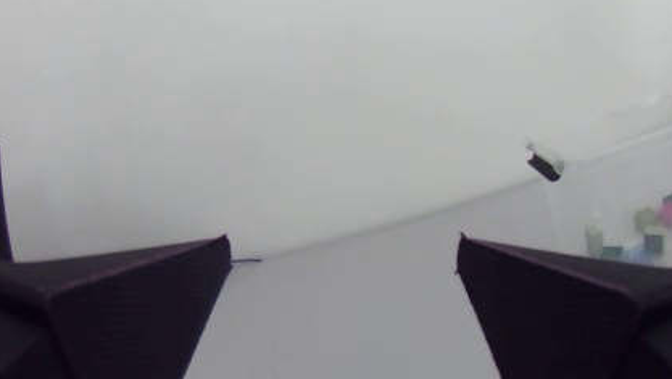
[INFO] 3D dist pixel [392, 274] to pixel [574, 112]: 58.3 cm
[INFO] pixel [574, 112] distance to camera: 72.3 cm
[INFO] pixel [582, 37] depth from viewpoint: 67.5 cm
[INFO] farther of pixel [171, 33] and pixel [392, 274]: pixel [171, 33]
[INFO] pixel [282, 360] depth: 45.0 cm
[INFO] pixel [460, 342] observed depth: 37.7 cm
